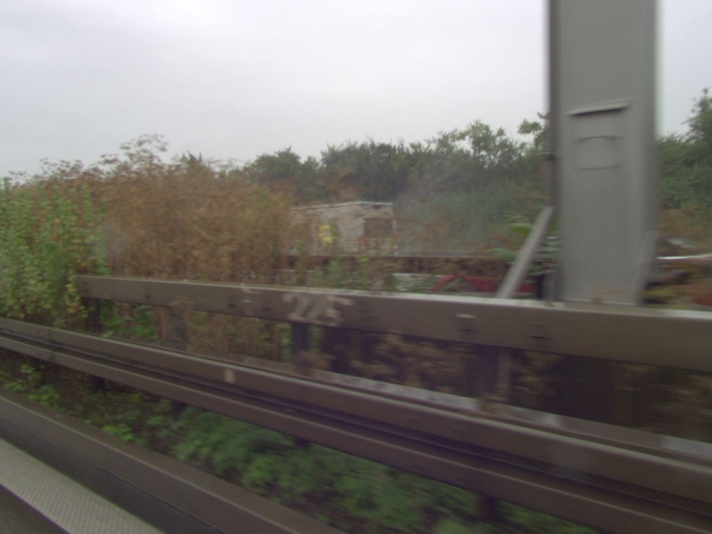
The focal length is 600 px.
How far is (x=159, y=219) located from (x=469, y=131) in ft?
92.4

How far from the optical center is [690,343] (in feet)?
6.71

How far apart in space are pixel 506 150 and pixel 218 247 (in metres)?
28.2

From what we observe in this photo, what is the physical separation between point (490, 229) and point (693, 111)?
2573cm

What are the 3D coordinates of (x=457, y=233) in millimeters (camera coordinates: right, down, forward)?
(961, -315, 5661)

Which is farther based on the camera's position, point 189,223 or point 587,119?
point 189,223

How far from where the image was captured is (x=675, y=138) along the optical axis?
27.4 meters

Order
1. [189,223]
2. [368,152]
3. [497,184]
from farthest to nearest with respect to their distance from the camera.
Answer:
[368,152] → [497,184] → [189,223]

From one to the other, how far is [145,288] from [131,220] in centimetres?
67

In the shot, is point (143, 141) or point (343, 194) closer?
point (343, 194)

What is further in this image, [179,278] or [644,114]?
[179,278]

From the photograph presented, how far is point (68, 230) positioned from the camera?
19.6 feet

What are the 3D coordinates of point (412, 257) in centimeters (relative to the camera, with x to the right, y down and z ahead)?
(31, -5, 327)

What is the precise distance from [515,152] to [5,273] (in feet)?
93.9

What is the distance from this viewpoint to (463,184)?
32.3 m

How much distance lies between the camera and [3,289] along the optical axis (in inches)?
235

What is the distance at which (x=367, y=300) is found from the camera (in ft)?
17.7

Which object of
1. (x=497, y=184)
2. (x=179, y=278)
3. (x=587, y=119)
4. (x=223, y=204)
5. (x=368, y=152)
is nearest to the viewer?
(x=587, y=119)

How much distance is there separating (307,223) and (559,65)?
2.84 metres

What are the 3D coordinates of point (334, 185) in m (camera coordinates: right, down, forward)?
(-0.23, -0.85, 6.32)

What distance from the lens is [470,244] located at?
18.7 feet

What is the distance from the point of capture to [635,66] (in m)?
3.34

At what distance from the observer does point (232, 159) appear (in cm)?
516
